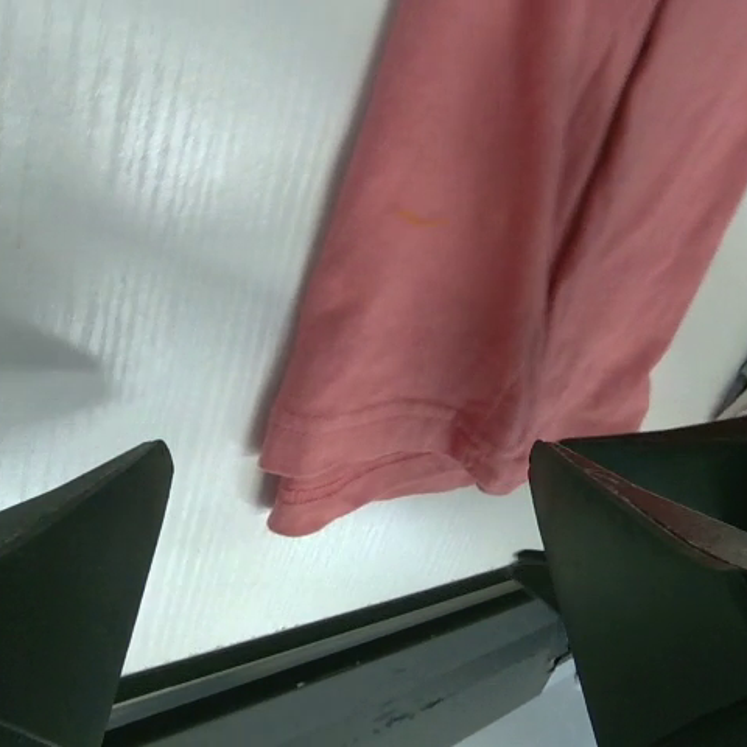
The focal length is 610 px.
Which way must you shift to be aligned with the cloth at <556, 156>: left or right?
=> Right.
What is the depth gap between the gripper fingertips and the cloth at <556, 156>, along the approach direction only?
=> 10.6 centimeters.
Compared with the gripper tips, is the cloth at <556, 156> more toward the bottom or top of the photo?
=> Top.
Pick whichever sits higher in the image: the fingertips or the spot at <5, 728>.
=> The fingertips.
